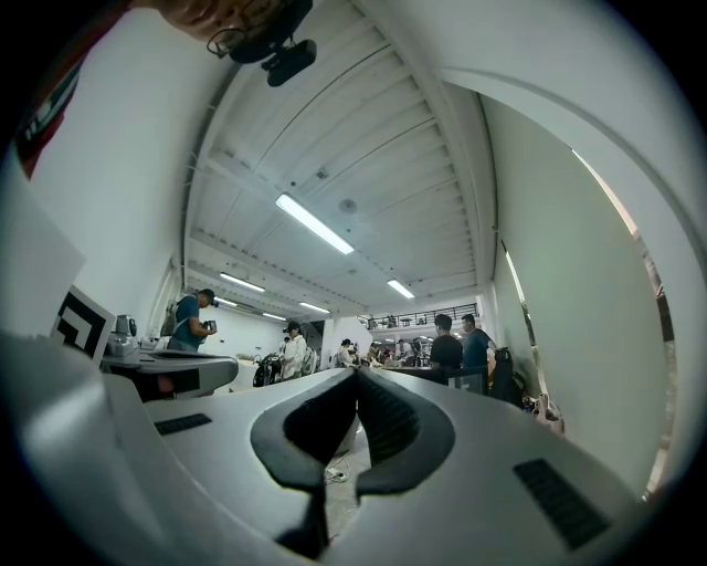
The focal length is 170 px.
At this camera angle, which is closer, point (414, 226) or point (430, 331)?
point (414, 226)

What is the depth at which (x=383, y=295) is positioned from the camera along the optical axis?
17.150ft

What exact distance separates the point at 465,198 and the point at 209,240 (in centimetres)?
460.0

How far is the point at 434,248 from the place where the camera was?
9.608 feet

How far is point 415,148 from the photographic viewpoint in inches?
55.88

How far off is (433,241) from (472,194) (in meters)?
1.178

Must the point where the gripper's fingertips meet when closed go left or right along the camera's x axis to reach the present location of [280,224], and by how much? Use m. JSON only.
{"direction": "left", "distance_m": 1.285}

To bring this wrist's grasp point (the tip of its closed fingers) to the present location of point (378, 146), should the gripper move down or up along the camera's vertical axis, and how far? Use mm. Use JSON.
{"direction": "up", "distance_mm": 1462}

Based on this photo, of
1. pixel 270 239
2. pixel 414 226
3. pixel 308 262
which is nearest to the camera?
pixel 414 226

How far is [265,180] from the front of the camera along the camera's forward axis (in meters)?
1.789

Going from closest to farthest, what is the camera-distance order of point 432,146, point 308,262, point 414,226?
1. point 432,146
2. point 414,226
3. point 308,262

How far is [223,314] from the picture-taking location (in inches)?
224.95

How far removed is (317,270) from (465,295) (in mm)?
3996

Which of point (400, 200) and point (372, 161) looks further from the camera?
point (400, 200)

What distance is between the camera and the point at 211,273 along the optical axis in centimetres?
416.5

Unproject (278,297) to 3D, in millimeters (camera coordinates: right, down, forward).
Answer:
(-2825, 540, 5681)

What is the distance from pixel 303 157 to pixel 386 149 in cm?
90.7

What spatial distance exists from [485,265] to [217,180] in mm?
4615

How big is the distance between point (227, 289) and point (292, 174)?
5.857 meters

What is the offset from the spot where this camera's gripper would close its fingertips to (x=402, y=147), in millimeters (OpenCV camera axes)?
(477, -1461, 1320)

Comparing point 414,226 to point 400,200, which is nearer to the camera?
point 400,200

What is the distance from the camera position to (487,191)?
144.9cm

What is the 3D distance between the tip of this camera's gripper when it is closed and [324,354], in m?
6.419

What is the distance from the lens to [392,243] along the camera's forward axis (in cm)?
291.4

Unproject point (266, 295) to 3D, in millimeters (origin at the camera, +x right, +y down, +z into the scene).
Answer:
(-3185, 449, 5448)

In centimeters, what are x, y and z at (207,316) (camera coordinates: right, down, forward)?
(-594.9, 133.8, 523.5)

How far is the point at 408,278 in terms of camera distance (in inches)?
160.24
